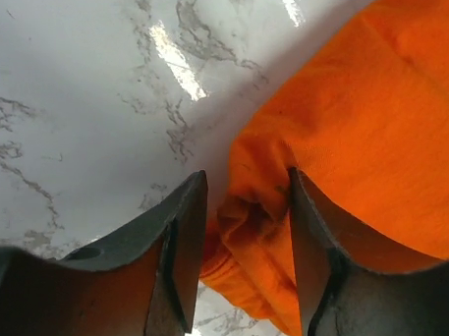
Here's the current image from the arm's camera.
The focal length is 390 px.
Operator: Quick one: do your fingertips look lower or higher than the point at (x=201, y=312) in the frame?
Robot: higher
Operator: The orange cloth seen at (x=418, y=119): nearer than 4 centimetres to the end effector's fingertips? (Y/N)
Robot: N
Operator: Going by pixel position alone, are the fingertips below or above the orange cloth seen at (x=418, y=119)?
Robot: below
